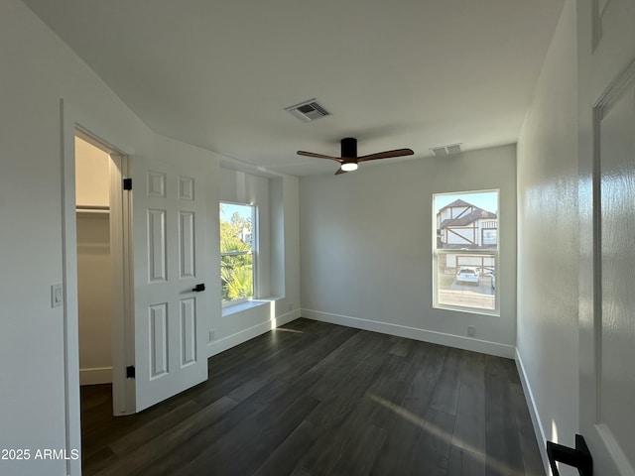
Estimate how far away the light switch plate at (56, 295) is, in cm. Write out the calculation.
Edges: (56, 283), (57, 307)
Actual size ≈ 12.6 cm
Apparent size = √((57 − 56)² + (307 − 283)²) = 24 px
Focal length ≈ 270 px
Distance from the camera = focal length × actual size / apparent size = 270 × 12.6 / 24 = 141.8 cm
